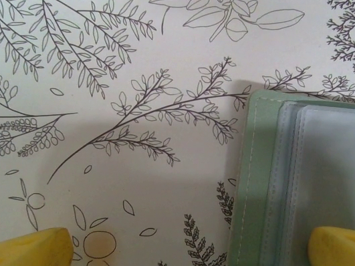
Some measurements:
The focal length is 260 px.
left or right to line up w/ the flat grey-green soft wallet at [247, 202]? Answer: Right
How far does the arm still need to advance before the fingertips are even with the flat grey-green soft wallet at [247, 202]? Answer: ~0.9 centimetres
